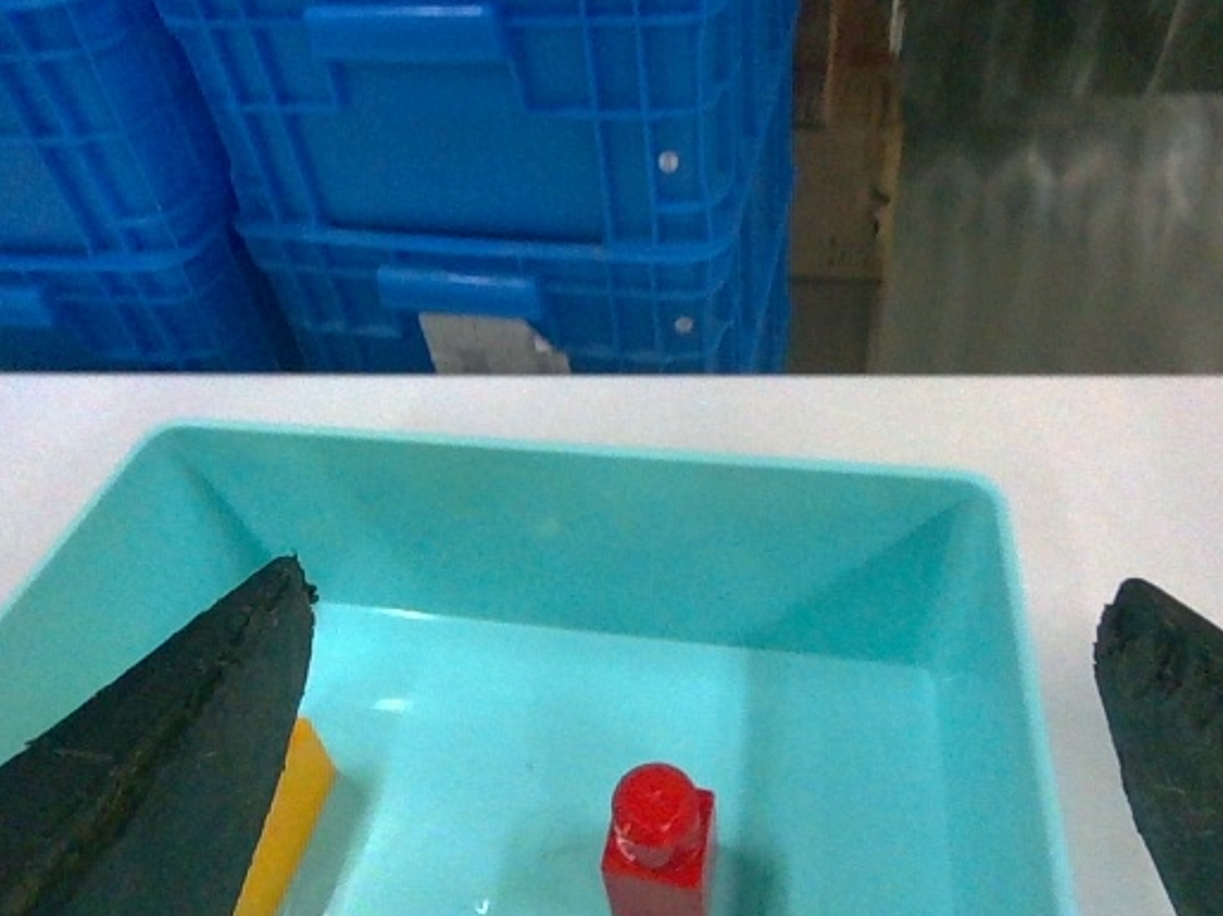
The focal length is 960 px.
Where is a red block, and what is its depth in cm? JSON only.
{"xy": [657, 857], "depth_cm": 27.7}
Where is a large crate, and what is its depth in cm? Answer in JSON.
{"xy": [550, 96], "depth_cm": 49.1}
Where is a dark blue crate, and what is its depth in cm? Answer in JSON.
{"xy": [191, 308], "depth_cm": 60.2}
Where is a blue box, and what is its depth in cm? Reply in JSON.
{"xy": [550, 617], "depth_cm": 39.4}
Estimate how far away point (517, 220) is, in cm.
54.8
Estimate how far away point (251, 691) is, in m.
0.085
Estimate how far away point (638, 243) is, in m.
0.536
